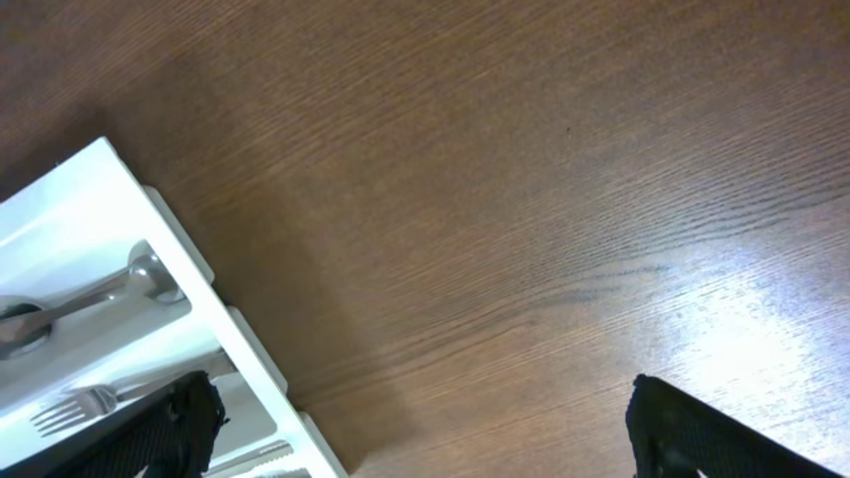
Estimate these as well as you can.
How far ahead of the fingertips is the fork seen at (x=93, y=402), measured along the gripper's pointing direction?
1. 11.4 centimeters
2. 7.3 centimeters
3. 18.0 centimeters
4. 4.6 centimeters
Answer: 3. 18.0 centimeters
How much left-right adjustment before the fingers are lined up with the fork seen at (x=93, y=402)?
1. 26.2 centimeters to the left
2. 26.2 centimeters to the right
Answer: 1. 26.2 centimeters to the left
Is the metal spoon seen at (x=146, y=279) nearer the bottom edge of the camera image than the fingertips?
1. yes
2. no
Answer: 2. no
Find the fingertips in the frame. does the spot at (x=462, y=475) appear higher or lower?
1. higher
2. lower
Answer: 2. lower
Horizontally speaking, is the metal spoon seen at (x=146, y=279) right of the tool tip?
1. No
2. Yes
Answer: 1. No
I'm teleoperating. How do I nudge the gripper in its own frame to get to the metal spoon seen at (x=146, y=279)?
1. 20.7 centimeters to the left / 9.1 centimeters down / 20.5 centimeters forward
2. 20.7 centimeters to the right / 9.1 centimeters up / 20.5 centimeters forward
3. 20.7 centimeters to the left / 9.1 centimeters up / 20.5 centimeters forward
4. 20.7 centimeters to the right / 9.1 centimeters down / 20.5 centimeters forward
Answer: 1. 20.7 centimeters to the left / 9.1 centimeters down / 20.5 centimeters forward
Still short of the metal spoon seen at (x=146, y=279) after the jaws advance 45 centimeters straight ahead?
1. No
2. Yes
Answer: 1. No
